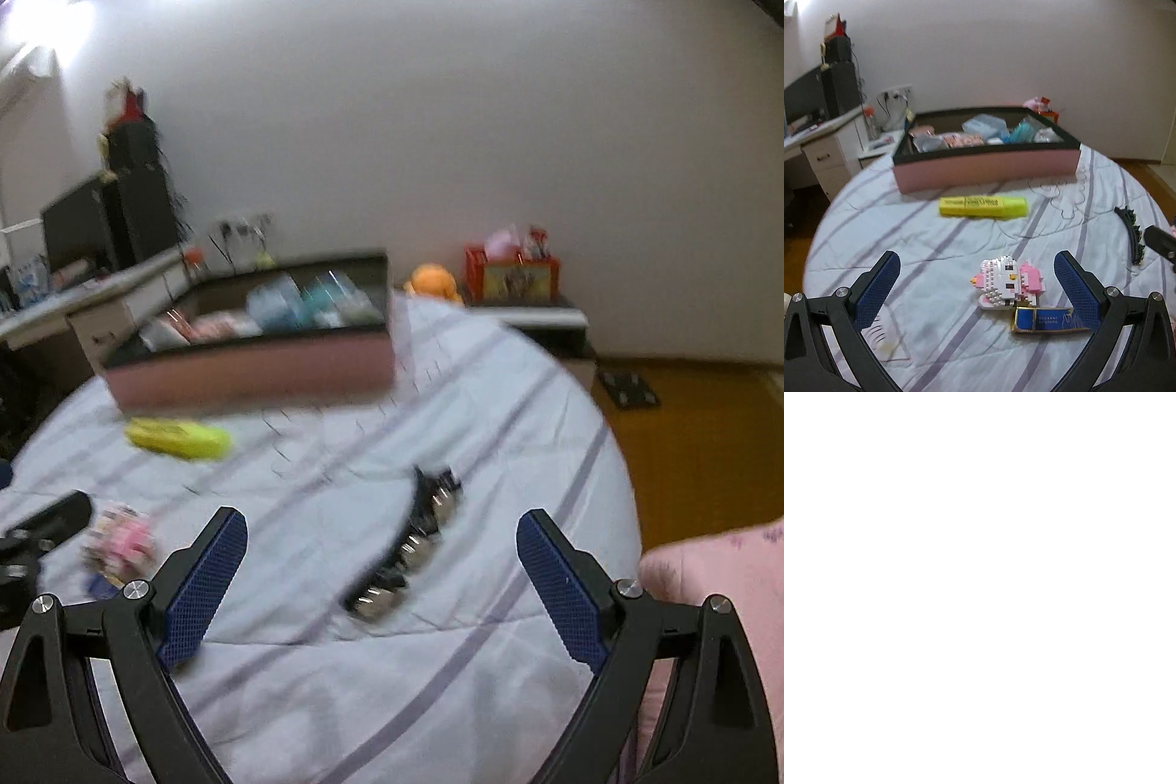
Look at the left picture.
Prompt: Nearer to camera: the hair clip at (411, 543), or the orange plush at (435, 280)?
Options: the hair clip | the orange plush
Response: the hair clip

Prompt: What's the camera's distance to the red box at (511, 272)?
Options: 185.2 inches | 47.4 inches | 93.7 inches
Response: 47.4 inches

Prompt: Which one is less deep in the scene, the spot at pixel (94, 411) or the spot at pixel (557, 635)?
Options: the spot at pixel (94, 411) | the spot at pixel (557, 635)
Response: the spot at pixel (557, 635)

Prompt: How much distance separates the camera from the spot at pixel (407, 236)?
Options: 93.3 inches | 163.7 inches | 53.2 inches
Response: 53.2 inches

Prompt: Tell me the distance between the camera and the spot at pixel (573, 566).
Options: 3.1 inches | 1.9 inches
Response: 3.1 inches

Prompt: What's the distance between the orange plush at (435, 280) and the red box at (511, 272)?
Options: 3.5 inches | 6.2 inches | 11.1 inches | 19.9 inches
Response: 11.1 inches

